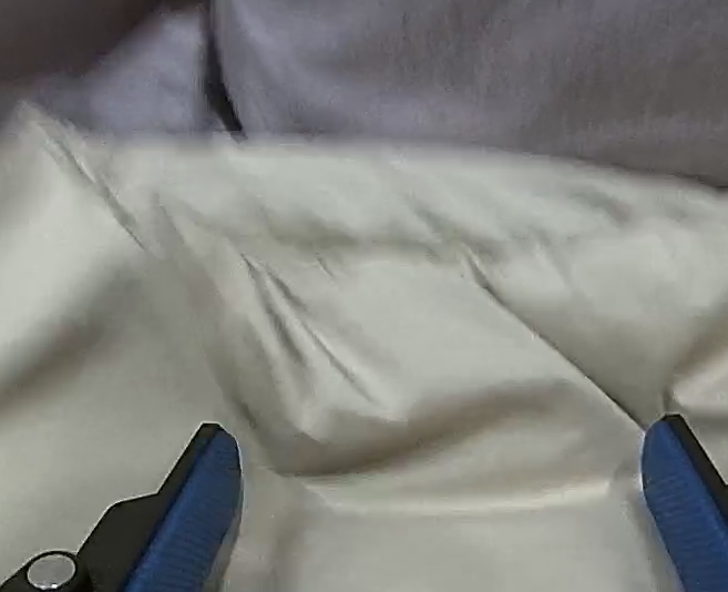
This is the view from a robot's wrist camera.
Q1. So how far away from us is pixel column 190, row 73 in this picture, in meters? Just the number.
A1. 0.201

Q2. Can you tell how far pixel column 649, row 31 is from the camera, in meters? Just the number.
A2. 0.111

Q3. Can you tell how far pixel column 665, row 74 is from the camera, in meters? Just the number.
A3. 0.117

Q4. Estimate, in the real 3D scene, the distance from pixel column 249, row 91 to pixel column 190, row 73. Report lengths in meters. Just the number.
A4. 0.044

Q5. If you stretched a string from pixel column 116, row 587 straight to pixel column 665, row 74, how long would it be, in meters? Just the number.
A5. 0.125

